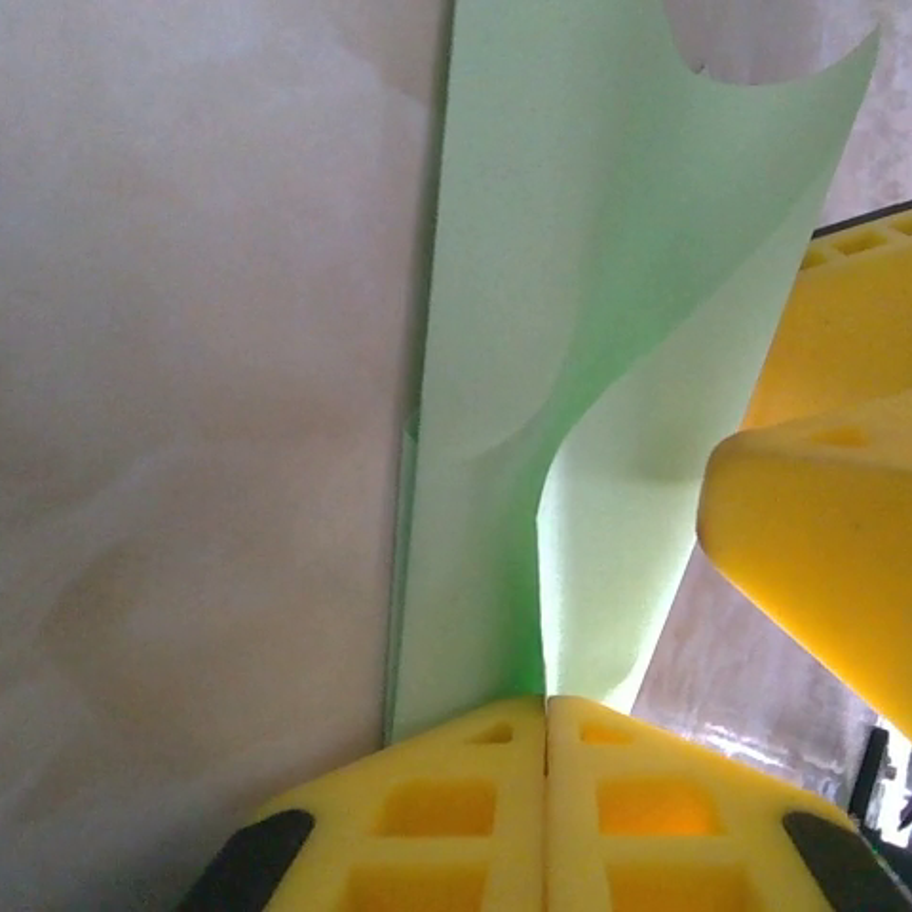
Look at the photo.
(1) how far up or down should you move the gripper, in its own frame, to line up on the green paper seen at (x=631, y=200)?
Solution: 59 mm up
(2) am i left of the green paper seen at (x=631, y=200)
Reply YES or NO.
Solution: YES
